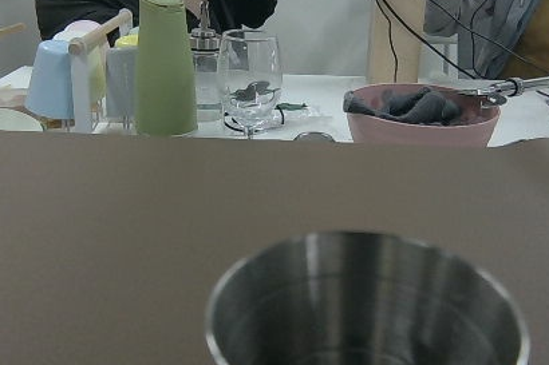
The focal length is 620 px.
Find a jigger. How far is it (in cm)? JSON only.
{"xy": [362, 346], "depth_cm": 21.3}
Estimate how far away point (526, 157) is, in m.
0.614
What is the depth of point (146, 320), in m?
0.358
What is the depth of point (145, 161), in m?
0.576
